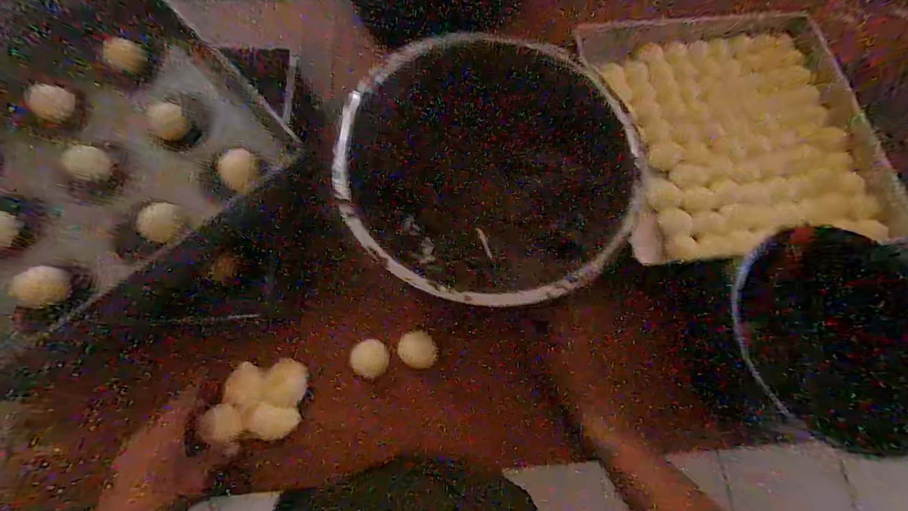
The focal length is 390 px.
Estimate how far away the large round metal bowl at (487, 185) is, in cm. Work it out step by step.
Edge pixels: (330, 169), (645, 169)
True span: about 42.1 cm
Span in the image = 645 - 330 = 315 px
Depth = focal length * true span / span in the image = 390 * 42.1 / 315 = 52.1 cm
